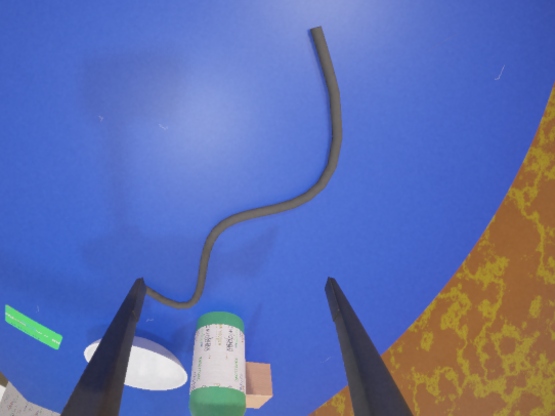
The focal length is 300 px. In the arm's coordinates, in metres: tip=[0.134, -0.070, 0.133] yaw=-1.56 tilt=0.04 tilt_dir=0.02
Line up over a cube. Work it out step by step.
Cube: pixel (257, 383)
Spot straight below the gripper: (235, 210)
Error right in the image ≈ 0.024 m
Error up in the image ≈ -0.222 m
Image right, in the arm's axes = (cos(yaw), sin(yaw)) = (cos(-1.56), sin(-1.56)) = (0.011, -1.000)
Image up, in the arm's axes = (-sin(yaw), cos(yaw)) = (1.000, 0.011)
Move = error right * image right + error up * image up = 0.024 * (0.011, -1.000) + (-0.222) * (1.000, 0.011) = (-0.222, -0.026) m
New position = tip + move = (0.134, -0.070) + (-0.222, -0.026) = (-0.088, -0.096) m
Length of the move = sqrt((-0.222)^2 + (-0.026)^2) = 0.224 m
Lined up before the move (within 0.02 m)? 0.224 >= 0.02, so no
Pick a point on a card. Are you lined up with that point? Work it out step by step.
Card: pixel (33, 328)
Spot straight below the gripper: (235, 210)
Error right in the image ≈ -0.269 m
Error up in the image ≈ -0.195 m
Image right, in the arm's axes = (cos(yaw), sin(yaw)) = (cos(-1.56), sin(-1.56)) = (0.011, -1.000)
Image up, in the arm's axes = (-sin(yaw), cos(yaw)) = (1.000, 0.011)
Move = error right * image right + error up * image up = -0.269 * (0.011, -1.000) + (-0.195) * (1.000, 0.011) = (-0.198, 0.267) m
New position = tip + move = (0.134, -0.070) + (-0.198, 0.267) = (-0.064, 0.197) m
Length of the move = sqrt((-0.198)^2 + 0.267^2) = 0.332 m
Lined up (within 0.02 m)? 0.332 >= 0.02, so no
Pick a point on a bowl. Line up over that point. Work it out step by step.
Bowl: pixel (150, 366)
Spot straight below the gripper: (235, 210)
Error right in the image ≈ -0.108 m
Error up in the image ≈ -0.235 m
Image right, in the arm's axes = (cos(yaw), sin(yaw)) = (cos(-1.56), sin(-1.56)) = (0.011, -1.000)
Image up, in the arm's axes = (-sin(yaw), cos(yaw)) = (1.000, 0.011)
Move = error right * image right + error up * image up = -0.108 * (0.011, -1.000) + (-0.235) * (1.000, 0.011) = (-0.236, 0.105) m
New position = tip + move = (0.134, -0.070) + (-0.236, 0.105) = (-0.102, 0.035) m
Length of the move = sqrt((-0.236)^2 + 0.105^2) = 0.258 m
Lined up before the move (within 0.02 m)? 0.258 >= 0.02, so no
